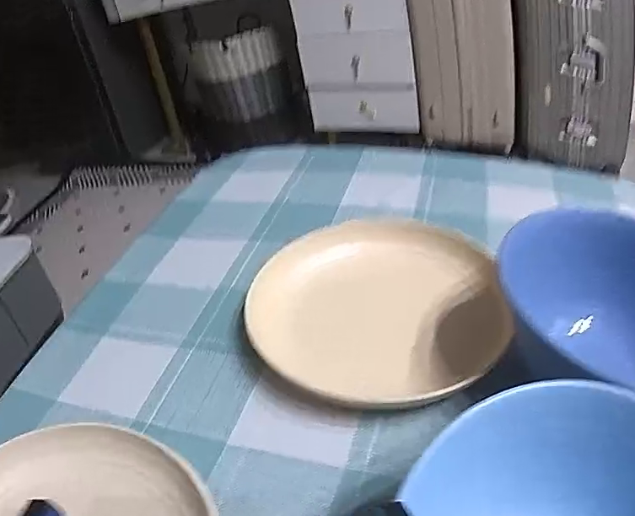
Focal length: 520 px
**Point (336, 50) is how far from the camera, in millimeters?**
around 1498 mm

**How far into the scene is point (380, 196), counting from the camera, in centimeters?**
around 54.0 cm

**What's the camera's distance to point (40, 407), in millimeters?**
around 341 mm

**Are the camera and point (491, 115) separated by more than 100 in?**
no

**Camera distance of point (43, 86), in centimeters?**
around 177.1 cm

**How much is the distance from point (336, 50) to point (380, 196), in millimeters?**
around 1115 mm

